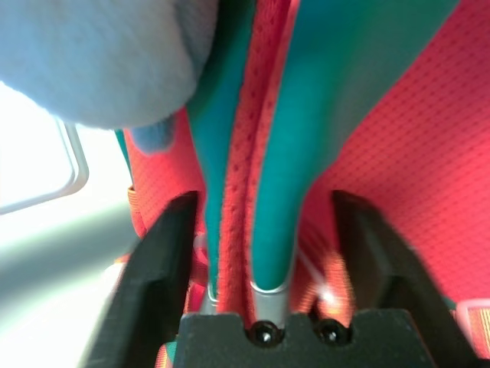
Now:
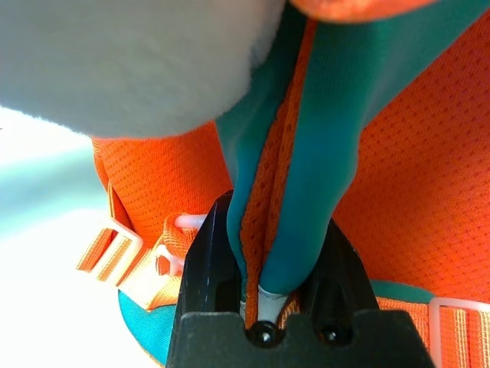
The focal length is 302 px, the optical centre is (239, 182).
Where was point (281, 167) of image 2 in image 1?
moved
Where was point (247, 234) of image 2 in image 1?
moved
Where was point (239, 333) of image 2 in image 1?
on the gripper
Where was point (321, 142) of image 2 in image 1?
moved
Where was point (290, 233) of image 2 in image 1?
moved
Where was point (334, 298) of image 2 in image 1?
moved
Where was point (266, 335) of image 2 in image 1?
on the gripper
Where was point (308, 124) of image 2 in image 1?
moved
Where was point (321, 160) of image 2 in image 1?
moved
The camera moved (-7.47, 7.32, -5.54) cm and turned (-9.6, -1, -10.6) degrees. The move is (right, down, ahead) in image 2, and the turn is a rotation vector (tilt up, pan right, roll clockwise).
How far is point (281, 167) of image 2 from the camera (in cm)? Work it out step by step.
Match in image 1: it moved, so can't triangulate
Depth ~ 6.7 cm
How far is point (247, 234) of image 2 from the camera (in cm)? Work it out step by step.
Match in image 1: it moved, so can't triangulate
Depth ~ 7.6 cm
